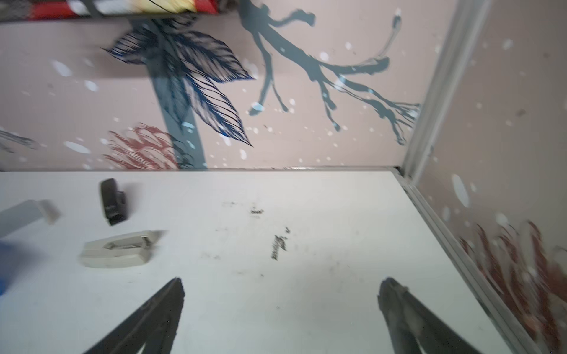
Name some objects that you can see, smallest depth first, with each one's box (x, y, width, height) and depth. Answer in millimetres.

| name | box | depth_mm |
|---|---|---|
| beige plastic tool | [79, 230, 79, 38] | 322 |
| black stapler | [100, 179, 27, 47] | 401 |

